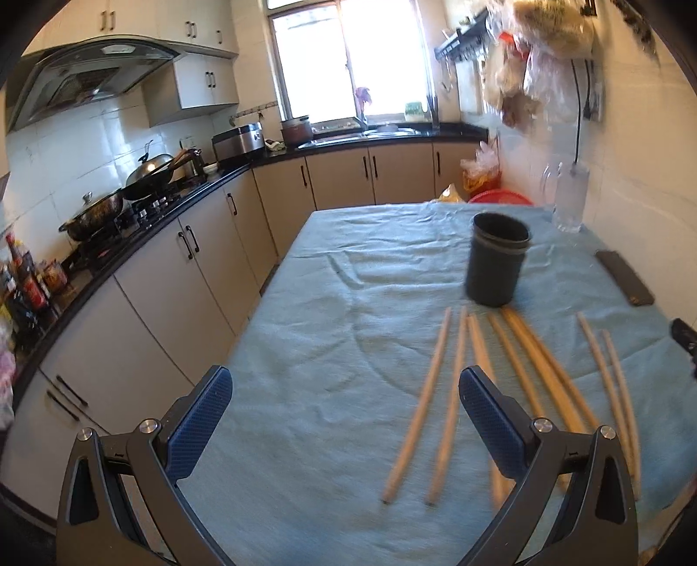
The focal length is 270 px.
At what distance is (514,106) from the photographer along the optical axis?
0.753m

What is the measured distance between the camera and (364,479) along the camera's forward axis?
0.180 meters

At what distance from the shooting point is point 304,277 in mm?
423

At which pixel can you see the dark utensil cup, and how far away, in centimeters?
[497, 261], 27.3 centimeters

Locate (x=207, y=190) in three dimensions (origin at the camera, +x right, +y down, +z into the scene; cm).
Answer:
(-65.0, -46.7, 106.5)

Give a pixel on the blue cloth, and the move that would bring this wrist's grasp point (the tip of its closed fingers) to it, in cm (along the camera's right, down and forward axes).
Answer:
(348,348), offset (0.2, 3.1, 16.9)

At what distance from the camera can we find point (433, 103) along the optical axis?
58.46 inches

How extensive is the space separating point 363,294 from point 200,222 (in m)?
0.988

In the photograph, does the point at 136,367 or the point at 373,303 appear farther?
the point at 136,367

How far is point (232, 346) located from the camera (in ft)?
4.149

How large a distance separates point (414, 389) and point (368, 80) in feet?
6.962

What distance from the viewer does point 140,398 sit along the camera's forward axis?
2.109 feet

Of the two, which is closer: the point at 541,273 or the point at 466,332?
the point at 466,332

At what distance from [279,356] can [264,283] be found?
143.5 centimetres

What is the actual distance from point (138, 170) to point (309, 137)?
1.200 meters

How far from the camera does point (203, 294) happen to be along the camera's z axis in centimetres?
105.9

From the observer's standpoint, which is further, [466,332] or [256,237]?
[256,237]

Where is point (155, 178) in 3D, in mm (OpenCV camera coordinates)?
(-888, -521, 931)

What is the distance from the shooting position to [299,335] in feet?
1.068
